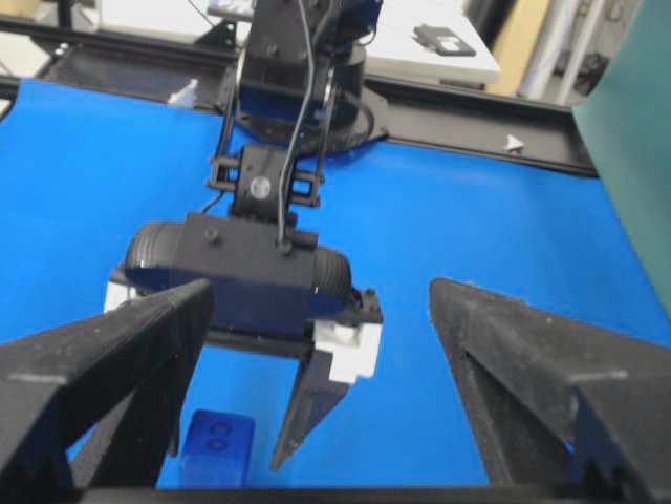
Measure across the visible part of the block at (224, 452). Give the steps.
Physical size ~ 3.5 cm
Opposite edges: (184, 447), (248, 456)
Size in pixels = sqrt((248 - 184)**2 + (456 - 447)**2) = 65 px
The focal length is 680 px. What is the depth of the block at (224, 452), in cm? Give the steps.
Distance from the camera = focal length * physical size / size in pixels = 680 * 3.5 / 65 = 36.6 cm
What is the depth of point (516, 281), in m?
0.640
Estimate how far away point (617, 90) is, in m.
0.851
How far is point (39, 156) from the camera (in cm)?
64.4
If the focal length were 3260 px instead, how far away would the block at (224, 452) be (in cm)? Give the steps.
Distance from the camera = focal length * physical size / size in pixels = 3260 * 3.5 / 65 = 175.5 cm
